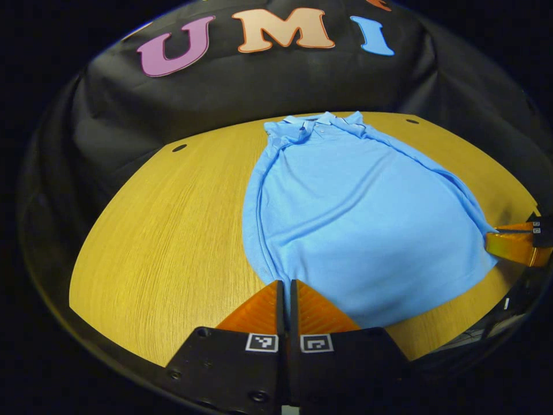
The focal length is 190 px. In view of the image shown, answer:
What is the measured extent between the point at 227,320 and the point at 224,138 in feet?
1.711

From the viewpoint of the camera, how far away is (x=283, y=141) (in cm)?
35.6

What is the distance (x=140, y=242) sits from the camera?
213mm

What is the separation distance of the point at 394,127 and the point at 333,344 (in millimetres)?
589

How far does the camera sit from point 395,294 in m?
0.112

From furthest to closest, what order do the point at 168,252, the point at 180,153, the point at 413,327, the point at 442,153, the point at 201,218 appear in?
the point at 180,153 > the point at 442,153 > the point at 201,218 > the point at 168,252 > the point at 413,327

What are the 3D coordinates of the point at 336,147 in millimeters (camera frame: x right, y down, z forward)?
(113, -131, 322)

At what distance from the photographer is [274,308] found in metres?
0.100

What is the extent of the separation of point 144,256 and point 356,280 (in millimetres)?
252

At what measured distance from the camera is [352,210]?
7.62 inches

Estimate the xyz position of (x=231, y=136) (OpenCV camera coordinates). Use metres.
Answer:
(-0.132, -0.230, 0.485)

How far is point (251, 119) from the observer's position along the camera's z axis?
0.596 m

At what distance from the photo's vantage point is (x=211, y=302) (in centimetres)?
13.9

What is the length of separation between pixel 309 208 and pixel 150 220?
24.7 centimetres

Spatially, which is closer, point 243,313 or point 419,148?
point 243,313

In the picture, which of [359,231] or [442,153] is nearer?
[359,231]

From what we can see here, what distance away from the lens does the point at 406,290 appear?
112 millimetres

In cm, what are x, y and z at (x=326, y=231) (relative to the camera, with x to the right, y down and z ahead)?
(5.0, 2.8, 17.8)

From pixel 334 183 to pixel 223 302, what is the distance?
0.208 meters

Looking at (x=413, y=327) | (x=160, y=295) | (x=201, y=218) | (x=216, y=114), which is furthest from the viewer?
(x=216, y=114)

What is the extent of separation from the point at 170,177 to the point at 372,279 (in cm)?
41.5

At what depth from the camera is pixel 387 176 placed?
0.231 meters

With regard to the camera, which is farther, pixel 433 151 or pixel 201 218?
pixel 433 151
